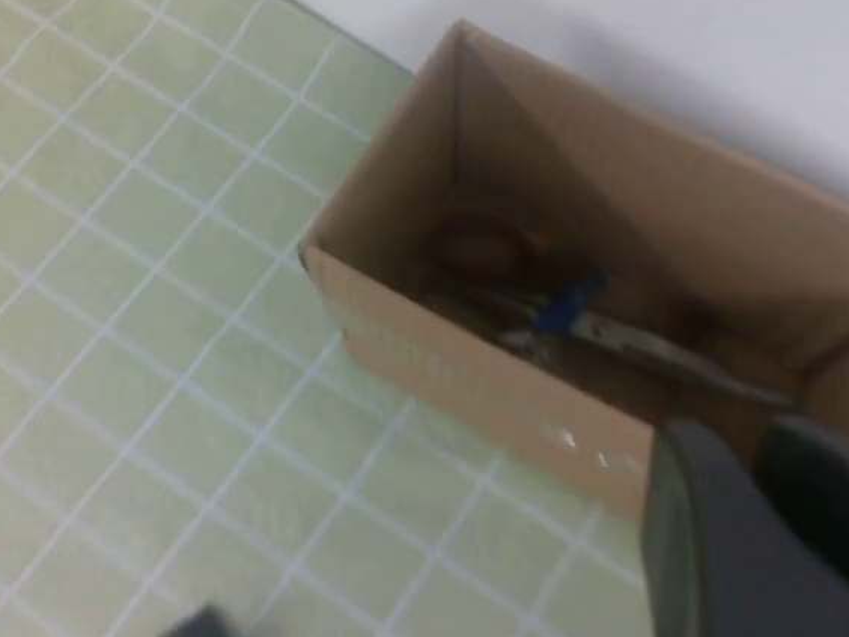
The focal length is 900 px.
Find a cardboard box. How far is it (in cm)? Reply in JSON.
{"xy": [730, 258], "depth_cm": 38.4}
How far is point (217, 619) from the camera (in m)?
0.40
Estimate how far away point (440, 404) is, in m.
0.42
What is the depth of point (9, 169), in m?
0.48
